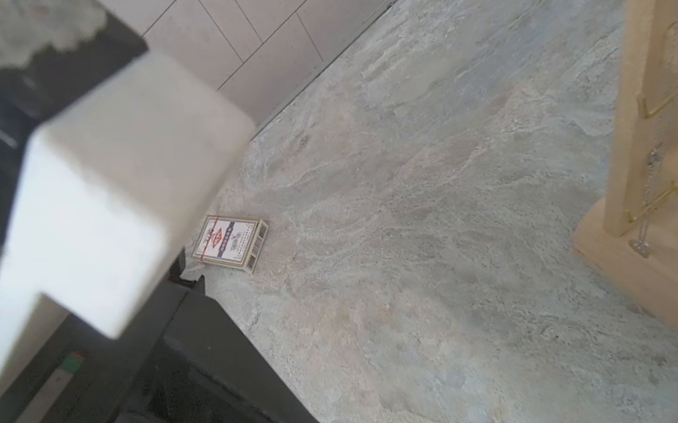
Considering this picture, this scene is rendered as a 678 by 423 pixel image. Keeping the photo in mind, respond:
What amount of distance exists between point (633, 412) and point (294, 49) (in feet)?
1.84

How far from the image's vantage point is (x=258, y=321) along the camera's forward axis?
1.554 feet

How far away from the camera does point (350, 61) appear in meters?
0.61

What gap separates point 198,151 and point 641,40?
9.26 inches

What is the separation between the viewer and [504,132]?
46.6cm

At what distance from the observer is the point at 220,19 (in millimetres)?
596

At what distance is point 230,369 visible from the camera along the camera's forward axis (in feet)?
0.39

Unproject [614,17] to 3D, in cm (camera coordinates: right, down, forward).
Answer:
(24.9, -16.7, 48.0)

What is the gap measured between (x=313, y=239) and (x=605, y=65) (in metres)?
0.31

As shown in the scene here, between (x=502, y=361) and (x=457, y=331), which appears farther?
(x=457, y=331)

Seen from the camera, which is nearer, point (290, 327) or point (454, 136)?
point (290, 327)

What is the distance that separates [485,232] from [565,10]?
0.797 ft

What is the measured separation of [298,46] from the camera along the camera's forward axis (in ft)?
2.22

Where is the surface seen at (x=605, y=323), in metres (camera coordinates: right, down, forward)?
(0.187, 0.077, 0.354)

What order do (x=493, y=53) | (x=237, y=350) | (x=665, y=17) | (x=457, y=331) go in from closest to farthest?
1. (x=237, y=350)
2. (x=665, y=17)
3. (x=457, y=331)
4. (x=493, y=53)

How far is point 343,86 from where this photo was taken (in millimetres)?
596

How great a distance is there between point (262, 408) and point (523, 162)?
385 millimetres

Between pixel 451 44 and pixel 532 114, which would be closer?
pixel 532 114

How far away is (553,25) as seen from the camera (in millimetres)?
506

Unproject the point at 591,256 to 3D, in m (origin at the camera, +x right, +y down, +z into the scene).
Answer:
(0.182, 0.033, 0.367)

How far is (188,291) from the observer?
12.8 centimetres

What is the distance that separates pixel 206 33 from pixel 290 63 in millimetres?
140

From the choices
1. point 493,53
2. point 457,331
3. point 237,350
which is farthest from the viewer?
point 493,53
